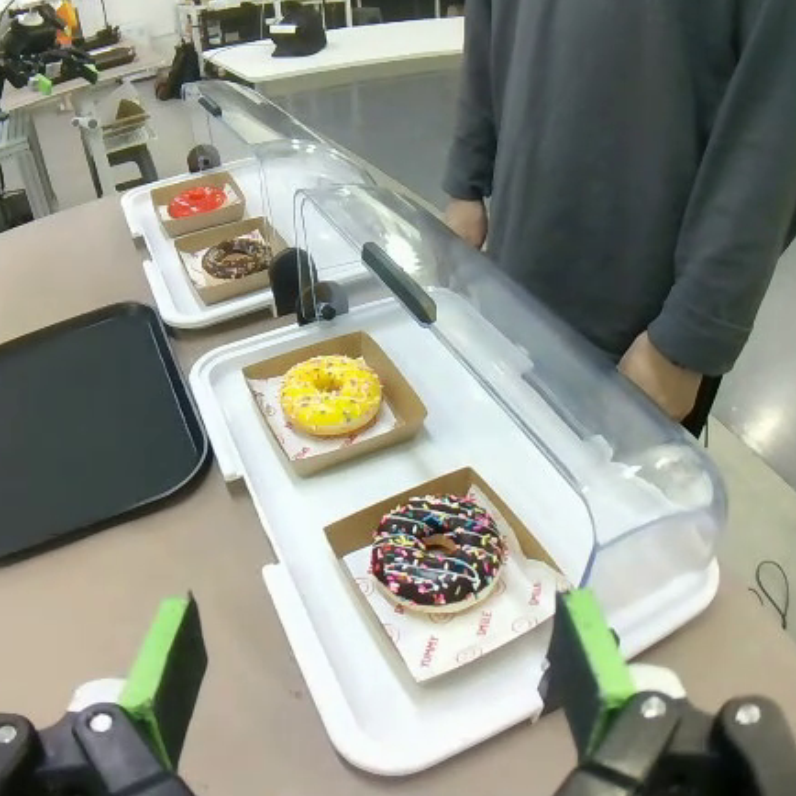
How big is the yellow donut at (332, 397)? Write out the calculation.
Physical span ≈ 8.9 cm
Opposite edges: (281, 396), (380, 396)
Span in pixels = 380 - 281 = 99 px
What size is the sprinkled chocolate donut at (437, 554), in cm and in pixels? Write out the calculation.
Physical span ≈ 9.1 cm
Opposite edges: (373, 553), (503, 553)
Span in pixels = 503 - 373 = 130 px
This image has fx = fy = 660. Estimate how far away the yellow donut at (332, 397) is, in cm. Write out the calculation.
Distance = focal length * physical span / span in pixels = 660 * 8.9 / 99 = 59.3 cm
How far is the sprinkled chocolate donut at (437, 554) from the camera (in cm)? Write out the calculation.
Distance = focal length * physical span / span in pixels = 660 * 9.1 / 130 = 46.2 cm
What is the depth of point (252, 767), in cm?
37.8
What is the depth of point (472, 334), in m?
0.389
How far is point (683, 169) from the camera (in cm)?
51.1
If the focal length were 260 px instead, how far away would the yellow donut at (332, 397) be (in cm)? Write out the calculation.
Distance = focal length * physical span / span in pixels = 260 * 8.9 / 99 = 23.4 cm
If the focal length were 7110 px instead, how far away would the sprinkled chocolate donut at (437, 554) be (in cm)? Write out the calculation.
Distance = focal length * physical span / span in pixels = 7110 * 9.1 / 130 = 497.7 cm
